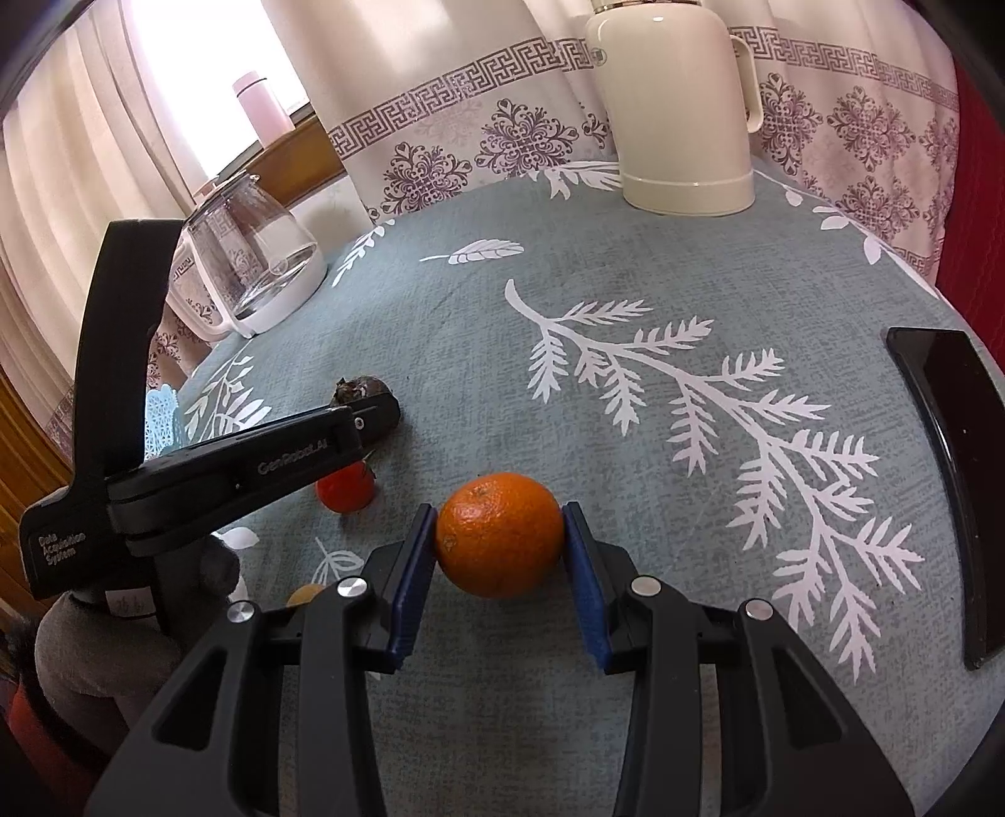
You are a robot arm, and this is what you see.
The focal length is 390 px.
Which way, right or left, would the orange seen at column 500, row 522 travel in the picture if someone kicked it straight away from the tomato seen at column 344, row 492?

Right

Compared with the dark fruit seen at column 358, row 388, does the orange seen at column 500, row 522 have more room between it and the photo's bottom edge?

No

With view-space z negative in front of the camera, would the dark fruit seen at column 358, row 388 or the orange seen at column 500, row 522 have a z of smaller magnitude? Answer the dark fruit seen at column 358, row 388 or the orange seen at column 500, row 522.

The orange

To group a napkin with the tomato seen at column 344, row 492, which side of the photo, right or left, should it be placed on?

Left

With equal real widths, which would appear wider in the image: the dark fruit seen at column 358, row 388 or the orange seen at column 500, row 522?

The orange

